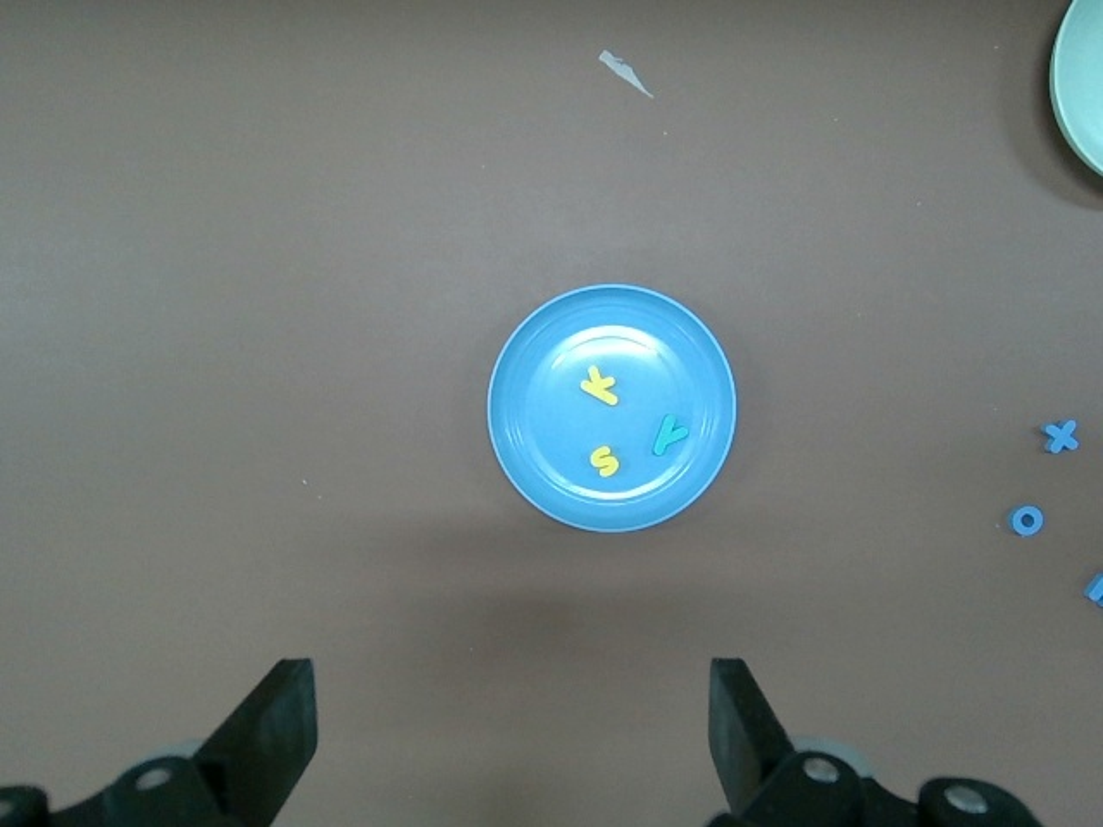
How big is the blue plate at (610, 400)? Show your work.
Real size ≈ 19.6 cm
Opposite edges: (488, 408), (735, 408)
Size in the image = 735 - 488 = 247 px
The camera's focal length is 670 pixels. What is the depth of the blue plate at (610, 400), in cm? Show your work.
Distance from the camera = focal length · real size / size in the image = 670 · 19.6 / 247 = 53.2 cm
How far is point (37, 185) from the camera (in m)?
0.556
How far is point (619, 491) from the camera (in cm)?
55.2
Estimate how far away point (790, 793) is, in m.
0.099
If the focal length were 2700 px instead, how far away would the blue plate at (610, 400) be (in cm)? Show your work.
Distance from the camera = focal length · real size / size in the image = 2700 · 19.6 / 247 = 214.3 cm
